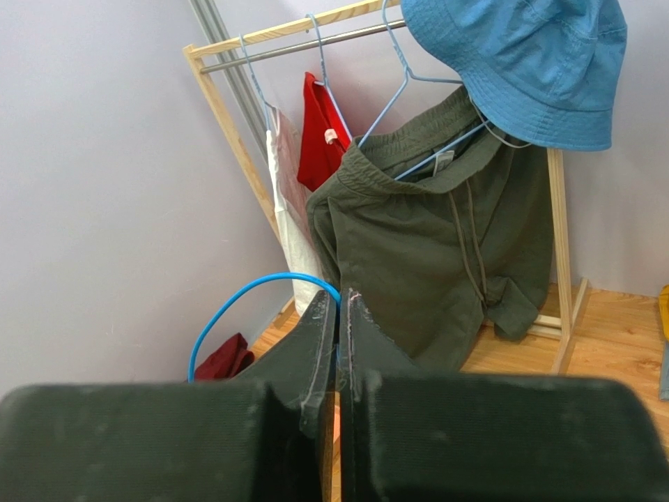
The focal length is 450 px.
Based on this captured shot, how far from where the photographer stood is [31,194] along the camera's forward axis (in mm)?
718

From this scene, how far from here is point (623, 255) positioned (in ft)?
2.483

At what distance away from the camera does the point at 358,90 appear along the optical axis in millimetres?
837

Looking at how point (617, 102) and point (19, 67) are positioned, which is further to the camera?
point (19, 67)

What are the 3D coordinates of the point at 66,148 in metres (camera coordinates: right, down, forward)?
(-0.450, -0.173, 0.750)

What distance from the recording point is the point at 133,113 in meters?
0.830

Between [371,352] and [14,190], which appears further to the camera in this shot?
[14,190]

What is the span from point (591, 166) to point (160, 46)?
794 millimetres

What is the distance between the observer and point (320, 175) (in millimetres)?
961

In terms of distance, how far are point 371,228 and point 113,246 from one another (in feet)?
1.655

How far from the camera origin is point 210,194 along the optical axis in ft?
3.206

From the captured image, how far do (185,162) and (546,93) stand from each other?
0.691m

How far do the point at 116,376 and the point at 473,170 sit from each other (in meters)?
0.743

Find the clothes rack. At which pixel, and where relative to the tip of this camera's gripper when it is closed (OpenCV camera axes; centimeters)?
(562, 261), offset (33.3, -0.1, 50.2)

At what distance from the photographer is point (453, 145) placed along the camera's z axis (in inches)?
25.25

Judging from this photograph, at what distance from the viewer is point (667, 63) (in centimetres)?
55.7

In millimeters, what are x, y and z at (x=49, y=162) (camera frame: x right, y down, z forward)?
(-468, -146, 732)

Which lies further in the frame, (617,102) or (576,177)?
(576,177)
